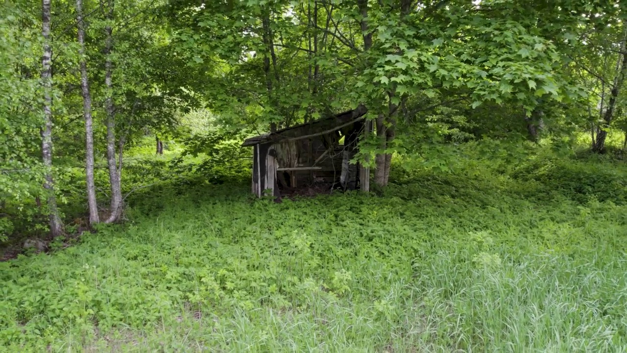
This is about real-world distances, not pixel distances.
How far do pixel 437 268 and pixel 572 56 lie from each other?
4.87 metres

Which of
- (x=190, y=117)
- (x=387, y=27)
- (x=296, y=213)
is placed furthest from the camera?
(x=190, y=117)

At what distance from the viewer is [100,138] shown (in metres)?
7.80

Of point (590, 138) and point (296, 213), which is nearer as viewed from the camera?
point (296, 213)

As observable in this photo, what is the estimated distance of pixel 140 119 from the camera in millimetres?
7629

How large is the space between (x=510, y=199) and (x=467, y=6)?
390cm

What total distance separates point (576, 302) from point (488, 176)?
282 inches

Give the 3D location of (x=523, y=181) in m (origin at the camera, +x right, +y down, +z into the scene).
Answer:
(5.45, 0.13, 10.20)

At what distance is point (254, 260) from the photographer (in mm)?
5277

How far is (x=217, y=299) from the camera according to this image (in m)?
4.43

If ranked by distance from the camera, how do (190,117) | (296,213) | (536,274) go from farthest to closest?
(190,117), (296,213), (536,274)

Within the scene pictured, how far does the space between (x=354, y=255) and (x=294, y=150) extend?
13.7ft

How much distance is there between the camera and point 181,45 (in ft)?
20.4

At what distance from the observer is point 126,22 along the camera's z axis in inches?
279

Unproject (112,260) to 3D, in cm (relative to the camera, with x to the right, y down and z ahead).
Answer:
(-266, 111, 522)

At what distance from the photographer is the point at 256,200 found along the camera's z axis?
7.82 metres

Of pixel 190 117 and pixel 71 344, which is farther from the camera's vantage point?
pixel 190 117

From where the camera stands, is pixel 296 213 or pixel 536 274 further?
pixel 296 213

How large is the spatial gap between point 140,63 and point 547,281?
6650mm

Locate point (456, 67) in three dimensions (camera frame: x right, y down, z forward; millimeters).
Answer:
(1975, -1501, 5449)

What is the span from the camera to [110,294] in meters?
4.38

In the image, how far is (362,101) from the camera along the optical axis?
19.6 feet

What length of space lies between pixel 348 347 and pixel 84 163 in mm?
6373
